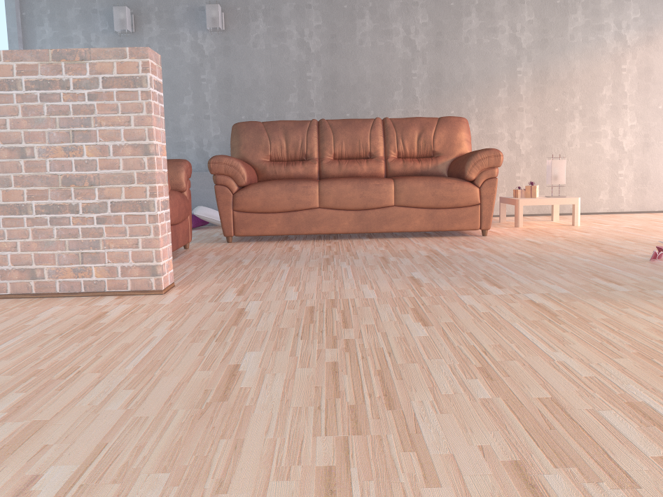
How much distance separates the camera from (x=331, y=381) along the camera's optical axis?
1.55 meters

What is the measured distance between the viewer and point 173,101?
6.20 metres

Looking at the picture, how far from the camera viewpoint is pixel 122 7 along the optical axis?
233 inches

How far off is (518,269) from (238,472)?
7.73 ft

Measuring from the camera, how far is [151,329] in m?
2.12

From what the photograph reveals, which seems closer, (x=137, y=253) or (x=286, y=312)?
(x=286, y=312)

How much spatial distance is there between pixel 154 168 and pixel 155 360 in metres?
1.14

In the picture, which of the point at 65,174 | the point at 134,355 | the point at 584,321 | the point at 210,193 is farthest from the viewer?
the point at 210,193

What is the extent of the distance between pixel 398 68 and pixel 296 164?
1.76 meters

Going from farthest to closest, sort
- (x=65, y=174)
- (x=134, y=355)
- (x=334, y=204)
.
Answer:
(x=334, y=204), (x=65, y=174), (x=134, y=355)

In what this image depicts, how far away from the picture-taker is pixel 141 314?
2.35 metres

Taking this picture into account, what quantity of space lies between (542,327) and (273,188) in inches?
113

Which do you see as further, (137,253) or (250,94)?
(250,94)

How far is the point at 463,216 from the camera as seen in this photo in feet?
15.1

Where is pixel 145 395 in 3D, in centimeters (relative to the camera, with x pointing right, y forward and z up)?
(-44, 149, -35)

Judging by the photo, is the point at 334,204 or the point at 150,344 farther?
the point at 334,204

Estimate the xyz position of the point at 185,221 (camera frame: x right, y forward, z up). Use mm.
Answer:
(-982, 4171, 181)

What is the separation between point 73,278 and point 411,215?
2586mm

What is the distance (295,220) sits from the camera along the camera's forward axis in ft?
15.1

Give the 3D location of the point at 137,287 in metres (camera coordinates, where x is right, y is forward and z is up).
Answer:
(-0.85, 2.73, -0.17)

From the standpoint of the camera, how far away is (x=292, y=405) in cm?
140

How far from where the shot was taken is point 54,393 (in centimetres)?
152

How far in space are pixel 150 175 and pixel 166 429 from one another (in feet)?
5.25
